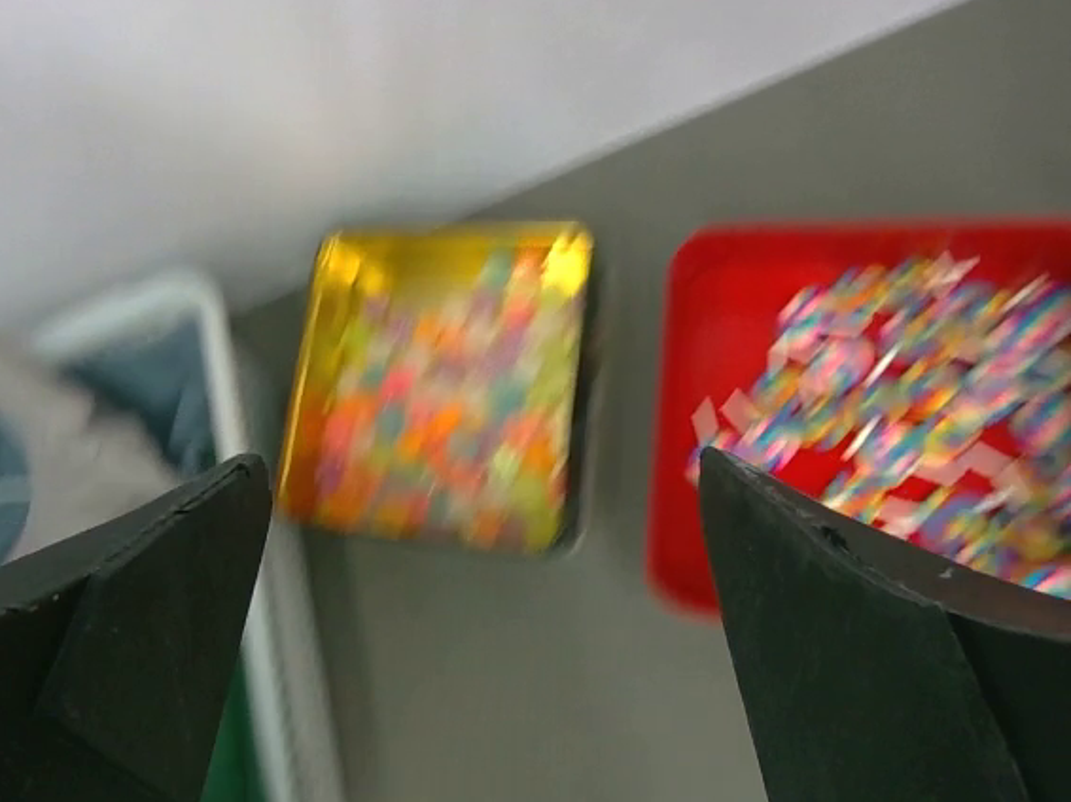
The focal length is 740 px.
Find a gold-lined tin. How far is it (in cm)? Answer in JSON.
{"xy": [366, 269], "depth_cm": 47.7}
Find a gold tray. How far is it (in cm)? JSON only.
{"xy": [413, 443], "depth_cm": 44.1}
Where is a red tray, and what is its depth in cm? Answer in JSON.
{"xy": [733, 277], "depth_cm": 40.5}
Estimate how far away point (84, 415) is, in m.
0.393
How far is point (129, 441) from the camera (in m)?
0.382
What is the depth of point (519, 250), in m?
0.442
